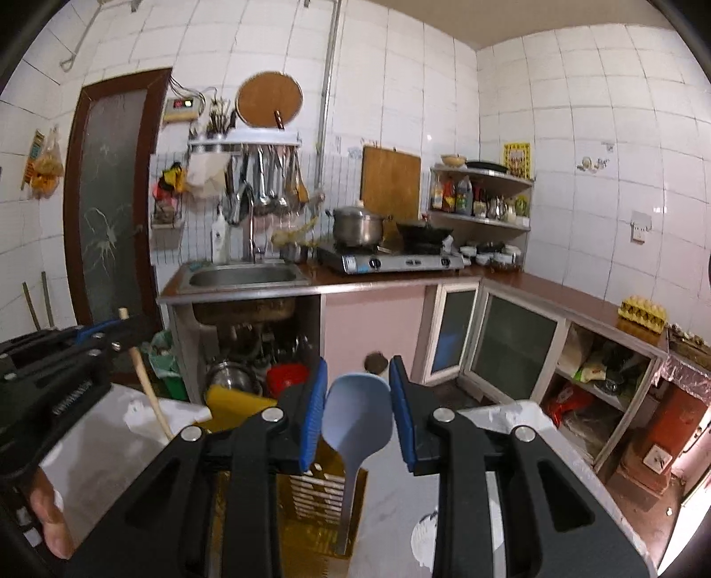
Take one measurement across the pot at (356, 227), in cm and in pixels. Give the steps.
True size ≈ 28.5 cm
Edge pixels: (333, 233), (391, 216)
Apparent size = √((391 − 333)² + (233 − 216)²) = 60 px
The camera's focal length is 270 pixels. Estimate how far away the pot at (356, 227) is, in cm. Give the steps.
Depth = focal length × true size / apparent size = 270 × 28.5 / 60 = 128.2 cm
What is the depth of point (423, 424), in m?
0.071
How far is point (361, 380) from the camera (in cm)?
10.7
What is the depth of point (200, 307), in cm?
92.0
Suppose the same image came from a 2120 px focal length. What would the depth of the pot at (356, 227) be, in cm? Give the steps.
Depth = focal length × true size / apparent size = 2120 × 28.5 / 60 = 1007.0 cm
